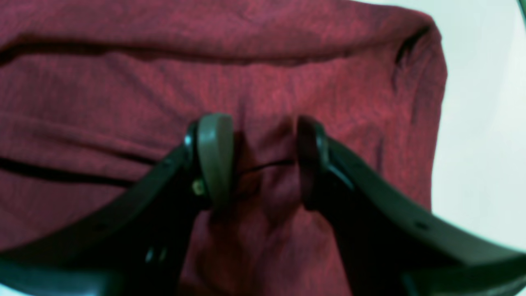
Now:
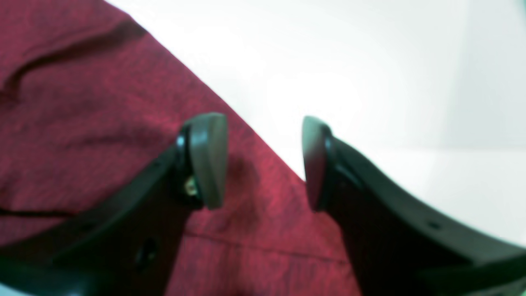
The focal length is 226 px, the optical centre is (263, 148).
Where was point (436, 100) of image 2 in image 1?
out of view
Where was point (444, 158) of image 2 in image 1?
out of view
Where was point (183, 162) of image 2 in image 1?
on the gripper
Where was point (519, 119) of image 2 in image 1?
out of view
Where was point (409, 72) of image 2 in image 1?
out of view
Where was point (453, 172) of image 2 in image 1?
out of view
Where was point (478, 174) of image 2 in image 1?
out of view
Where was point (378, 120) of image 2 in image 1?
out of view
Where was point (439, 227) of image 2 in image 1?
on the gripper
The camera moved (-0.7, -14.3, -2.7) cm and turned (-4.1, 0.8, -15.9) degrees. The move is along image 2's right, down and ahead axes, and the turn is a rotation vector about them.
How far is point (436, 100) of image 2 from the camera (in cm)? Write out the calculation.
Match in image 1: out of view, so can't triangulate
Depth by eye ~ 18.4 cm
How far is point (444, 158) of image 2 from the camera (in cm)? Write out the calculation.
Match in image 1: out of view, so can't triangulate
Depth by eye ~ 18.1 cm
